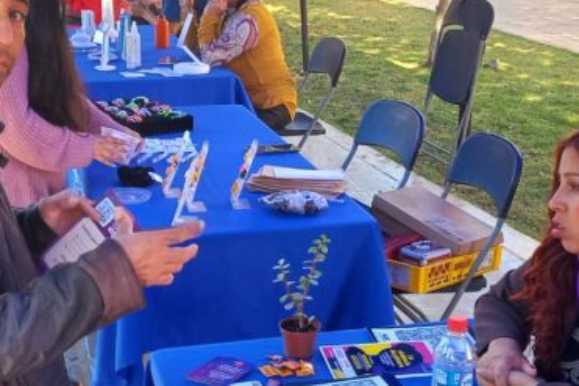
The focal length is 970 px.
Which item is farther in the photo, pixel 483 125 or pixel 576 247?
pixel 483 125

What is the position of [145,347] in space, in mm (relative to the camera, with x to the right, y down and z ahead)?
(-450, 484, 3008)

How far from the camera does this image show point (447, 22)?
21.7ft

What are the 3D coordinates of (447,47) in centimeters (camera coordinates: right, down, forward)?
(92, -85, 577)

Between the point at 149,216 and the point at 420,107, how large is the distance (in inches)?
189

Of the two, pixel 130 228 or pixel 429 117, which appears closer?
pixel 130 228

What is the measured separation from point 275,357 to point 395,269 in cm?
140

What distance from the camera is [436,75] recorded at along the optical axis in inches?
232

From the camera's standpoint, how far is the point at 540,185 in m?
5.92

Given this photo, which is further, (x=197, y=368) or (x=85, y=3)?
(x=85, y=3)

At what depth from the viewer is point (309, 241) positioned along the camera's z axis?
10.2ft

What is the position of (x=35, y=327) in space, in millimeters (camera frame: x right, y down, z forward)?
(-395, 208, 1487)

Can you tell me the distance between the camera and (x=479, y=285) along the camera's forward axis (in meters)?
3.82

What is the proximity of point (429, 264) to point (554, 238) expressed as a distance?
1.42 meters

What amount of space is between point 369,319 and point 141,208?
86cm

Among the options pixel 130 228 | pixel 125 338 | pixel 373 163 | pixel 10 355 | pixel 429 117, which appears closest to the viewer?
pixel 10 355

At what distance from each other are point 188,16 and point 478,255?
3558 mm

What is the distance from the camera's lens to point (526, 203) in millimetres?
5631

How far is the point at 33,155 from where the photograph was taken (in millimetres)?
3093

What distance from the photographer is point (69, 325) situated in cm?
153

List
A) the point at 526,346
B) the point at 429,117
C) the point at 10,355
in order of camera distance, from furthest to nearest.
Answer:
the point at 429,117
the point at 526,346
the point at 10,355

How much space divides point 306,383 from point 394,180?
3.96 m

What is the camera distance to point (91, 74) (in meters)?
5.50
